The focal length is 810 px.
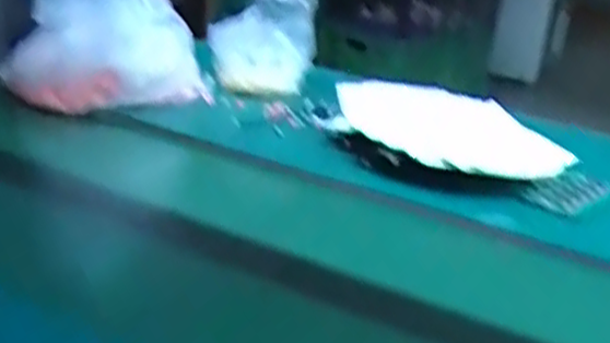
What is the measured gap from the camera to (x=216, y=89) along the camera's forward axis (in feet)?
4.191

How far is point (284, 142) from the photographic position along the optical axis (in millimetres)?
1163

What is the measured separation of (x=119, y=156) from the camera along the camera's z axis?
3.753ft

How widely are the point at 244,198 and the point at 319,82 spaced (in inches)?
8.61

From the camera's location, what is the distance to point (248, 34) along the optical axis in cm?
127.4

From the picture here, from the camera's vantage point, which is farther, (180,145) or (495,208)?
(180,145)

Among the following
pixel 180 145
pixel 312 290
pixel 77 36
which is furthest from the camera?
pixel 180 145

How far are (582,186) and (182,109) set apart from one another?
23.42 inches

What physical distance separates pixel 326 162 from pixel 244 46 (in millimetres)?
284

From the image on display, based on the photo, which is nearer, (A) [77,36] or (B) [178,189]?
(A) [77,36]

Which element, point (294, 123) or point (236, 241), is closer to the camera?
point (236, 241)

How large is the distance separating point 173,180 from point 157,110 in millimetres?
111

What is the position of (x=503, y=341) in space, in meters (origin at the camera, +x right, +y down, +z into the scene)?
(0.191, 0.164, 0.784)

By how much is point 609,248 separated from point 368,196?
1.031 feet

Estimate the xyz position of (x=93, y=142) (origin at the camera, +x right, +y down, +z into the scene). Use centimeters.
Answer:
(-29.2, -4.0, 111.4)

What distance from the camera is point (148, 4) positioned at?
3.894 ft

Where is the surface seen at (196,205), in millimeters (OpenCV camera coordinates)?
(-166, 53, 1236)

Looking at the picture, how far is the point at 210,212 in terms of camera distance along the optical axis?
49.22 inches

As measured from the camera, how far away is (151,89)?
1220mm

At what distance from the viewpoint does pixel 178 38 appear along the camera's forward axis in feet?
4.050

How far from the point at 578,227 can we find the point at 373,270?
29.4 cm

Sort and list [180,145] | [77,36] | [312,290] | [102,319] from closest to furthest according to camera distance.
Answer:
[312,290]
[102,319]
[77,36]
[180,145]

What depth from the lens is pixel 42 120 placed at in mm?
1068
